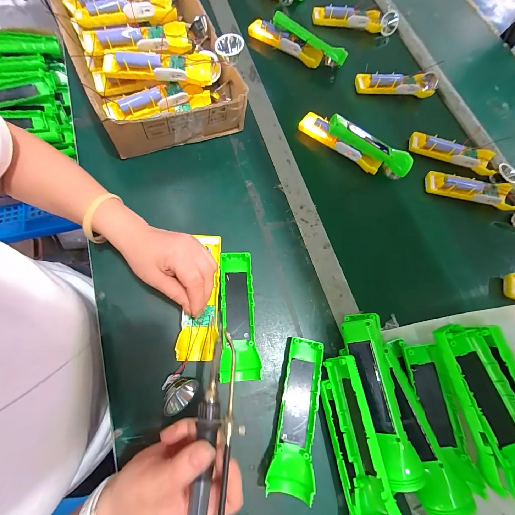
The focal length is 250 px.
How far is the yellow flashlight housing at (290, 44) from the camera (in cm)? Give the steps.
Edge pixels: (249, 24), (321, 62)
Real size ≈ 16.8 cm
Size in pixels = √((321 - 249)² + (62 - 24)²) = 81 px
Distance from the camera = focal length · real size / size in pixels = 250 · 16.8 / 81 = 51.9 cm
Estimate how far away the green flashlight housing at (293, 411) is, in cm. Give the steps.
Edge pixels: (315, 340), (288, 495)
Real size ≈ 18.6 cm
Size in pixels = √((315 - 288)² + (495 - 340)²) = 157 px
Distance from the camera = focal length · real size / size in pixels = 250 · 18.6 / 157 = 29.6 cm
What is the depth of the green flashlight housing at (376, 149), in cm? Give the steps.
Edge pixels: (329, 125), (410, 170)
Real size ≈ 16.3 cm
Size in pixels = √((410 - 329)² + (170 - 125)²) = 93 px
Distance from the camera = focal length · real size / size in pixels = 250 · 16.3 / 93 = 43.8 cm
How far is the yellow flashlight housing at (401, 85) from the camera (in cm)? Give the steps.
Edge pixels: (355, 87), (437, 85)
Real size ≈ 17.5 cm
Size in pixels = √((437 - 355)² + (87 - 85)²) = 82 px
Distance from the camera = focal length · real size / size in pixels = 250 · 17.5 / 82 = 53.4 cm
